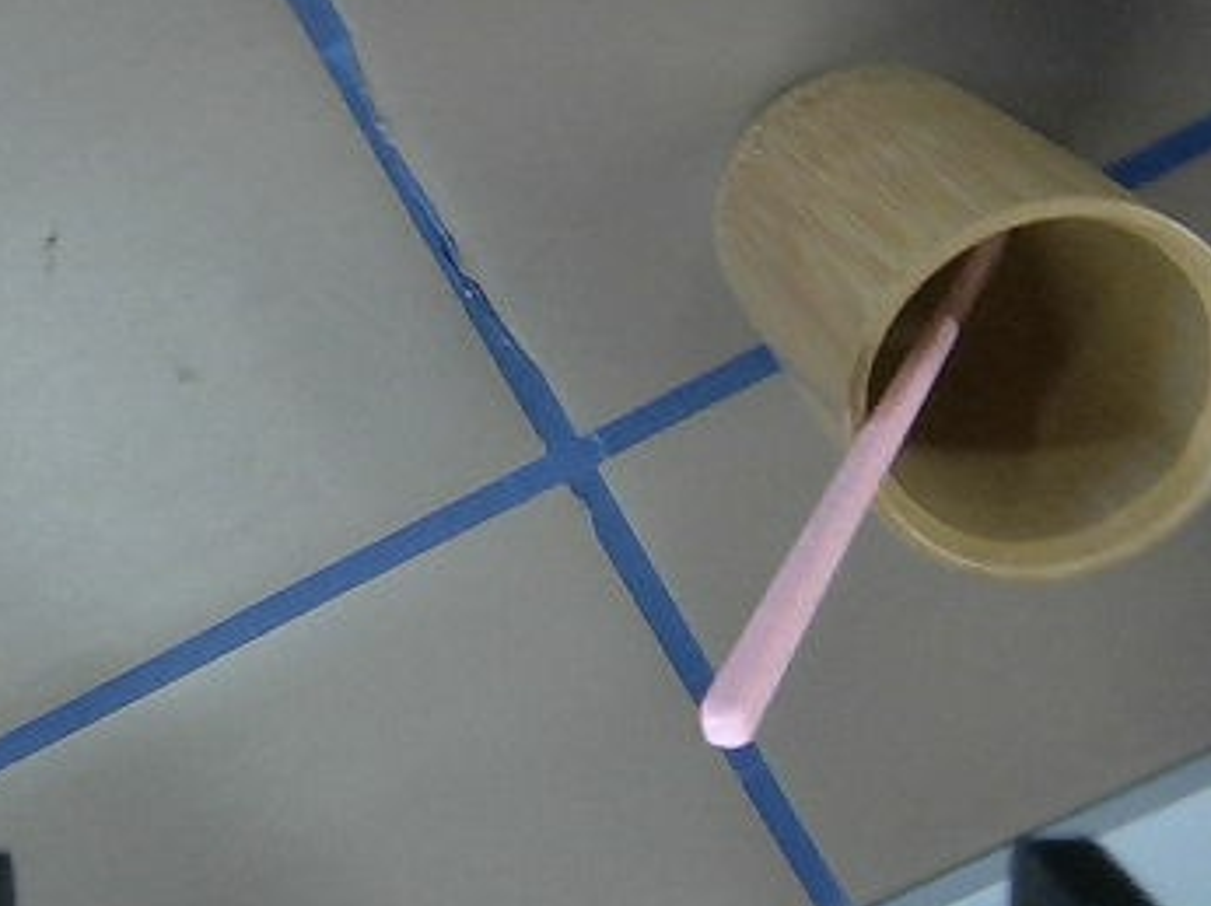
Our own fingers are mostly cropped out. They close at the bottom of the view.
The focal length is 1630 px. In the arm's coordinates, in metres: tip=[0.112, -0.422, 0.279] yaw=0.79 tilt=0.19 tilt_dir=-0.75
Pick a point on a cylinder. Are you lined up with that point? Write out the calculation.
Cylinder: at (1086, 418)
Going straight down, the gripper lands at: (420, 193)
Gap right in the image: about 0.146 m
Gap up in the image: about -0.035 m
Image right, in the arm's axes = (cos(yaw), sin(yaw)) = (cos(0.79), sin(0.79)) = (0.704, 0.710)
Image up, in the arm's axes = (-sin(yaw), cos(yaw)) = (-0.710, 0.704)
Move = gap right * image right + gap up * image up = 0.146 * (0.704, 0.710) + (-0.035) * (-0.710, 0.704) = (0.128, 0.079) m
Goal = tip + move = (0.112, -0.422) + (0.128, 0.079) = (0.240, -0.343) m
Distance to move = sqrt(0.128^2 + 0.079^2) = 0.150 m
Lined up (within 0.02 m)? 0.150 >= 0.02, so no
